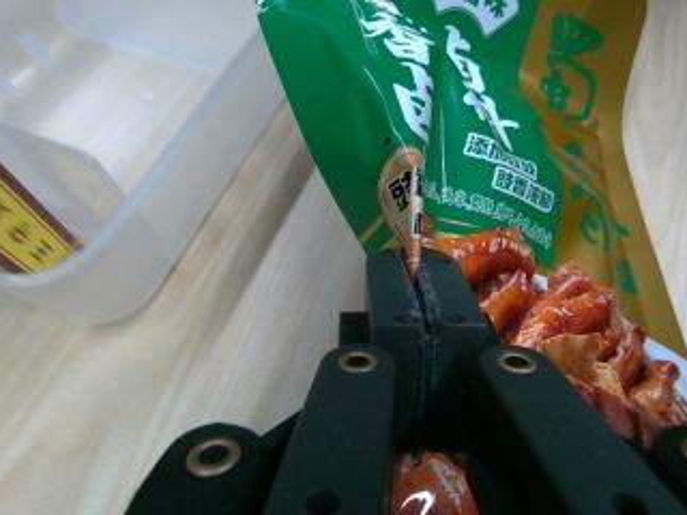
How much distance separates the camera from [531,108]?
0.159 m

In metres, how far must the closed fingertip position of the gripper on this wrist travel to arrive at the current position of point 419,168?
0.030

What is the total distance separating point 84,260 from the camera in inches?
5.06

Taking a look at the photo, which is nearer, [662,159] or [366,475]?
[366,475]

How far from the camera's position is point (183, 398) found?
0.528 ft

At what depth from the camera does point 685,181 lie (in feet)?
0.630

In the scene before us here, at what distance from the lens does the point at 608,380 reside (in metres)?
0.116

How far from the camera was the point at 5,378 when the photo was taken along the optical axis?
0.168 meters

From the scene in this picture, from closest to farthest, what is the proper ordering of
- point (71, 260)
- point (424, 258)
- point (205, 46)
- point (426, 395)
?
point (426, 395)
point (424, 258)
point (71, 260)
point (205, 46)

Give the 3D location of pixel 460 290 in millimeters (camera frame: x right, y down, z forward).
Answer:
(22, 6, 88)

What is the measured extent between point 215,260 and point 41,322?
66mm

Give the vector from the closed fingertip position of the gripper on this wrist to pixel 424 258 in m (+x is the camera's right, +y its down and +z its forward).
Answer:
(0.003, -0.007, -0.010)

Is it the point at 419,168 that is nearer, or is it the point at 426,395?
the point at 426,395

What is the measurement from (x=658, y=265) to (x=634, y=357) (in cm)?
6.4

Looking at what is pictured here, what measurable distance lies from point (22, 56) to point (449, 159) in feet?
0.744

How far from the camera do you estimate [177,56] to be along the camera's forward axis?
0.245m

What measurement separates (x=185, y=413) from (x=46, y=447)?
0.045m

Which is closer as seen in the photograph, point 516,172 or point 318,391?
point 318,391

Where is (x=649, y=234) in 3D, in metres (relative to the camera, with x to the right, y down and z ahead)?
(0.121, -0.009, 0.178)

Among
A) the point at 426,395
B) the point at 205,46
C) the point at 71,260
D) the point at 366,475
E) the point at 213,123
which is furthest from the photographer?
the point at 205,46

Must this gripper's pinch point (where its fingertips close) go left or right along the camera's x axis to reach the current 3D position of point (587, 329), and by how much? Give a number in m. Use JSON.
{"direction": "right", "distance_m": 0.050}

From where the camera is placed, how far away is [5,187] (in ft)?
0.476

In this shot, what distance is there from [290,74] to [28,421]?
0.468 feet

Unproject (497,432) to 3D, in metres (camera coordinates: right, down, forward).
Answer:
(0.021, 0.024, 0.064)

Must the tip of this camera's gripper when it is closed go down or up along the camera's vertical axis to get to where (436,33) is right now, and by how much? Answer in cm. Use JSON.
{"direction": "up", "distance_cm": 7.5}

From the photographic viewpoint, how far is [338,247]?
186mm

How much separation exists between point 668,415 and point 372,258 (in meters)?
0.085
